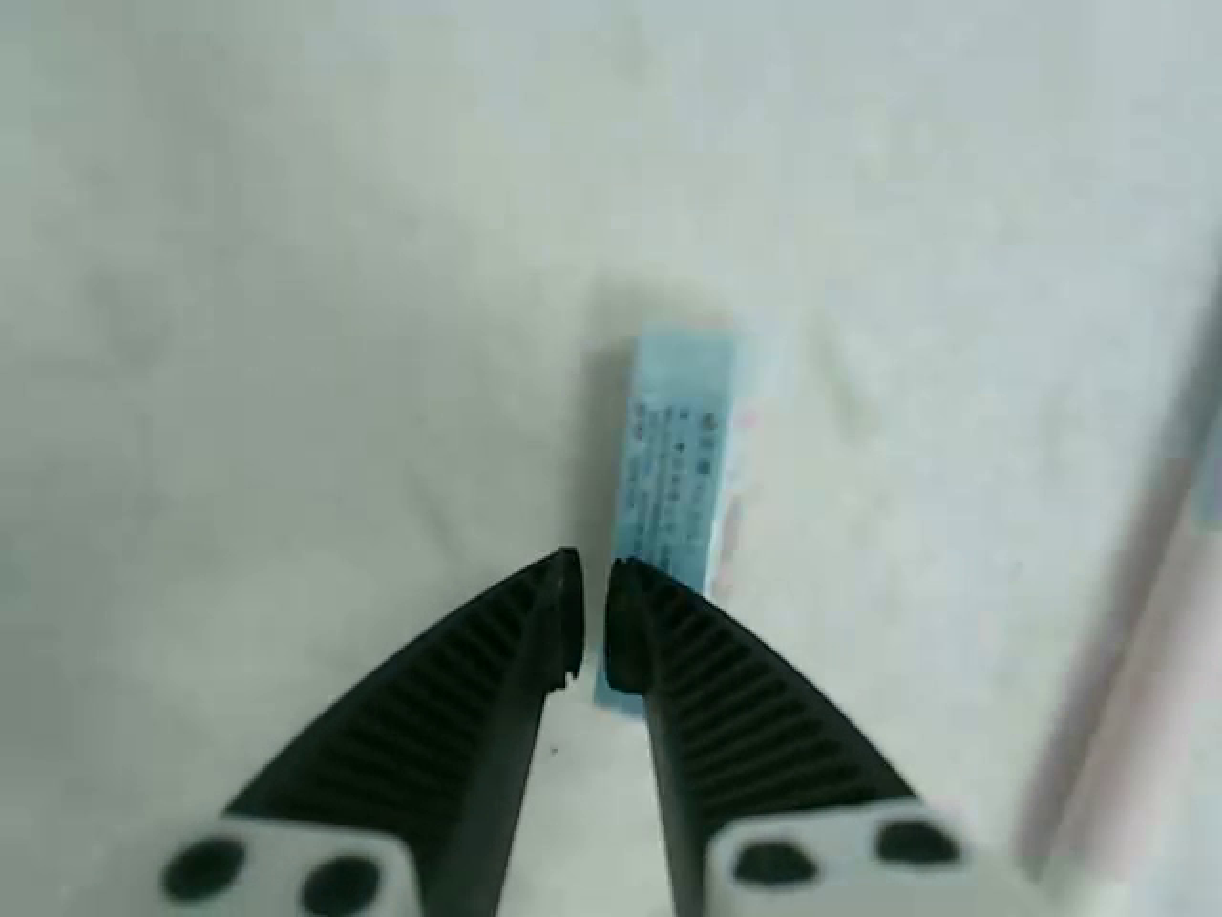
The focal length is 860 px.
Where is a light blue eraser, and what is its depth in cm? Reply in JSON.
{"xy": [673, 478], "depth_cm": 13.6}
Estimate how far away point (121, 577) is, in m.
0.146
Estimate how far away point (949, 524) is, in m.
0.147
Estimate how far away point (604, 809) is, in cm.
15.3
